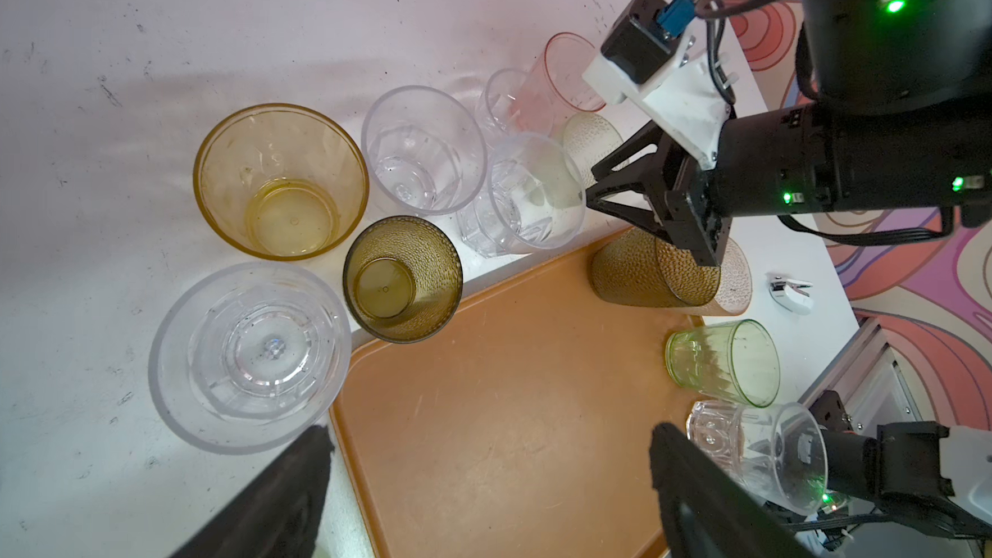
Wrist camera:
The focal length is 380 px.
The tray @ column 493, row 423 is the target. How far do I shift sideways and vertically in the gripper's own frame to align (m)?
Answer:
right by 0.005 meters and down by 0.182 meters
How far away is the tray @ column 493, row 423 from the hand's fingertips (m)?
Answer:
0.236 meters
